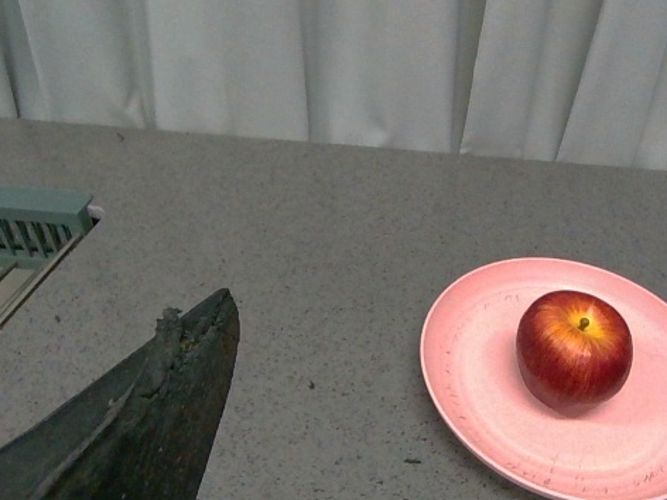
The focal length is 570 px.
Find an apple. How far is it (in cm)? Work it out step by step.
Location: (575, 346)
Opposite edges: (546, 293), (600, 402)
Size in pixels = √((600 - 546)² + (402 - 293)²) = 122 px
Real size ≈ 8.0 cm
Depth = focal length · real size / size in pixels = 570 · 8.0 / 122 = 37.4 cm
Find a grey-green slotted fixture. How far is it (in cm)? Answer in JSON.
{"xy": [23, 230], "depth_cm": 59.2}
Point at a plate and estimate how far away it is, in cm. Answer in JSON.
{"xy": [635, 452], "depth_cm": 38.2}
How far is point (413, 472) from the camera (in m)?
0.367
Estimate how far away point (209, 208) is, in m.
0.602
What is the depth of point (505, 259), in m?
0.559
